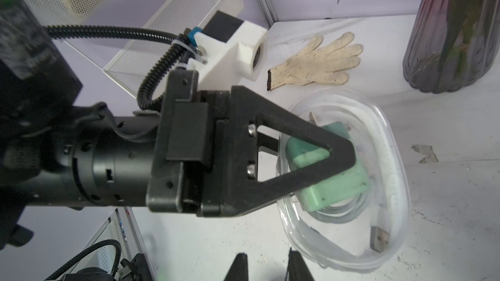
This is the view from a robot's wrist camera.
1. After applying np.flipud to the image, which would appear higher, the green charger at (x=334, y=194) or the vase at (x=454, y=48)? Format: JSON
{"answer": "the green charger"}
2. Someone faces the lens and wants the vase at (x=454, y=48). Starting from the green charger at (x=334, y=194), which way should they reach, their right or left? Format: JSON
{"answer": "left"}
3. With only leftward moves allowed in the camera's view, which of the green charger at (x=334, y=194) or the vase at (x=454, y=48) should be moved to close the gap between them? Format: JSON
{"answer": "the vase"}
